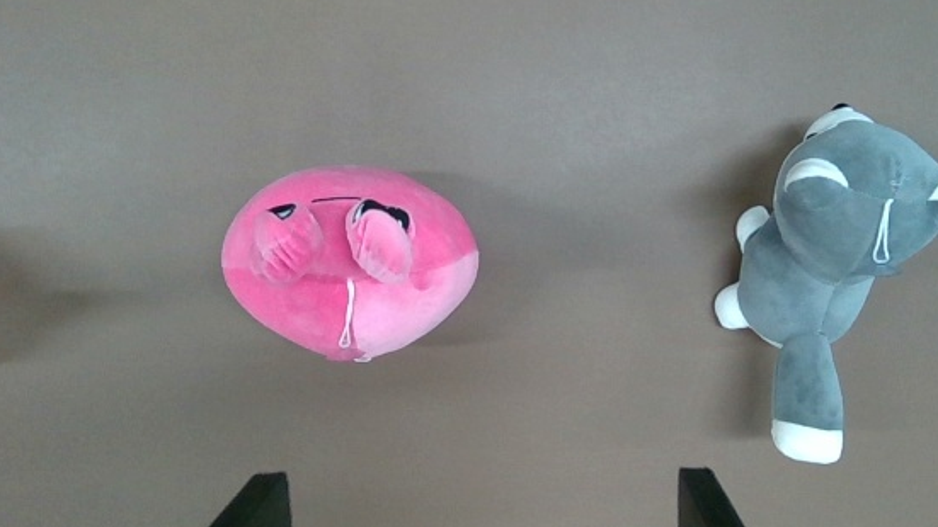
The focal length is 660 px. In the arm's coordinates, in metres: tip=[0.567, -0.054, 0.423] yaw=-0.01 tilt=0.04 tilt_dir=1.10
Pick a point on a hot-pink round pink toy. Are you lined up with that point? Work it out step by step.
Hot-pink round pink toy: at (346, 266)
Where the gripper would land: (503, 269)
Gap right in the image: about -0.101 m
Gap up in the image: about 0.024 m
Image right, in the arm's axes = (cos(yaw), sin(yaw)) = (cos(-0.01), sin(-0.01)) = (1.000, -0.010)
Image up, in the arm's axes = (-sin(yaw), cos(yaw)) = (0.010, 1.000)
Move = gap right * image right + gap up * image up = -0.101 * (1.000, -0.010) + 0.024 * (0.010, 1.000) = (-0.101, 0.025) m
Target = tip + move = (0.567, -0.054) + (-0.101, 0.025) = (0.466, -0.029) m
Length of the move = sqrt((-0.101)^2 + 0.025^2) = 0.104 m
Lined up (within 0.02 m)? 0.104 >= 0.02, so no
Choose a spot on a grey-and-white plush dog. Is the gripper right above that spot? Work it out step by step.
Grey-and-white plush dog: at (840, 249)
Where the gripper would land: (503, 269)
Gap right in the image: about 0.240 m
Gap up in the image: about 0.027 m
Image right, in the arm's axes = (cos(yaw), sin(yaw)) = (cos(-0.01), sin(-0.01)) = (1.000, -0.010)
Image up, in the arm's axes = (-sin(yaw), cos(yaw)) = (0.010, 1.000)
Move = gap right * image right + gap up * image up = 0.240 * (1.000, -0.010) + 0.027 * (0.010, 1.000) = (0.240, 0.025) m
Target = tip + move = (0.567, -0.054) + (0.240, 0.025) = (0.807, -0.029) m
Length of the move = sqrt(0.240^2 + 0.025^2) = 0.241 m
Lined up (within 0.02 m)? 0.241 >= 0.02, so no
